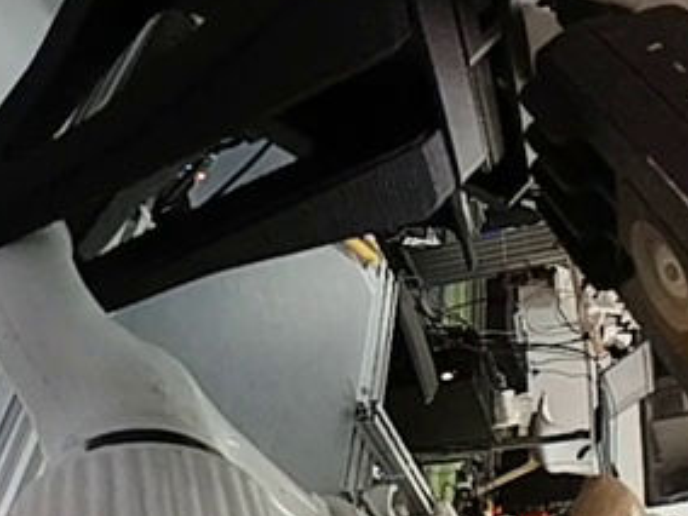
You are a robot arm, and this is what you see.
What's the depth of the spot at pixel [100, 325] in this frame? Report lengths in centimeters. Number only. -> 12.2
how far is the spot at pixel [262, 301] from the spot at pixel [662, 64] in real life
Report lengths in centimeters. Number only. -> 71.3
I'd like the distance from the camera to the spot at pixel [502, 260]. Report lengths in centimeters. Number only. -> 325.1
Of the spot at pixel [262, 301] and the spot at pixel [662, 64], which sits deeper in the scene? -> spot at pixel [262, 301]
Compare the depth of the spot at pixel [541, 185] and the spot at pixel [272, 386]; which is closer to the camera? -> spot at pixel [541, 185]
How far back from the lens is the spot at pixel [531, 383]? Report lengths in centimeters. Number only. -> 314.4
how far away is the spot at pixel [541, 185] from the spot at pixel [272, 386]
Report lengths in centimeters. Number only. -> 68.6
